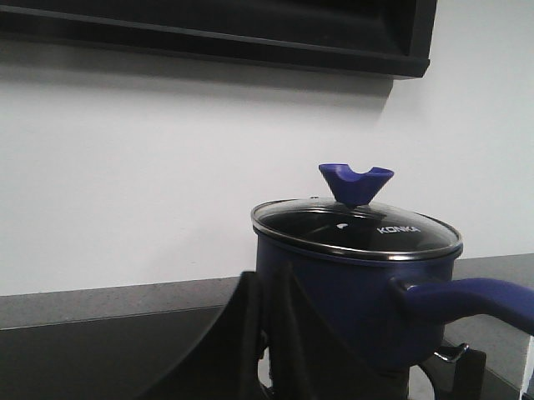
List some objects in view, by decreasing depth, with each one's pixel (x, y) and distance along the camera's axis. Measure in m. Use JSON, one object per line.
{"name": "black range hood", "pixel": [385, 37], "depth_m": 0.581}
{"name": "blue cooking pot", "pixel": [380, 275], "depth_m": 0.265}

